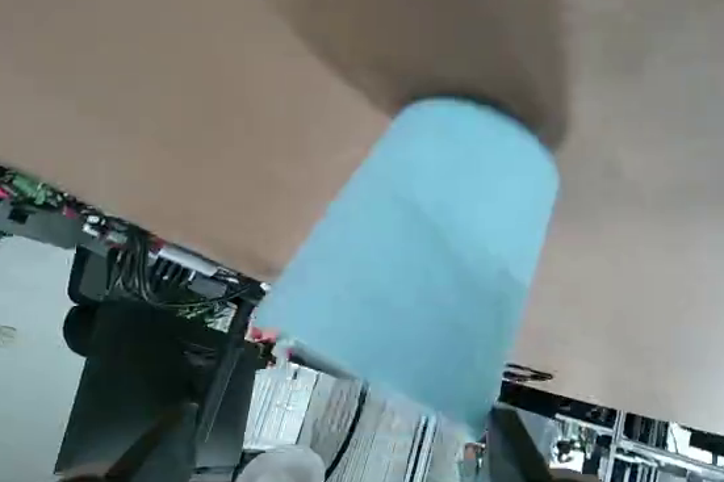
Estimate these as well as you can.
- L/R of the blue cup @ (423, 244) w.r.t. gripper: right
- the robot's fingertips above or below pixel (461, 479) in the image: above
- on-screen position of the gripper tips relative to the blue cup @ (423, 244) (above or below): below
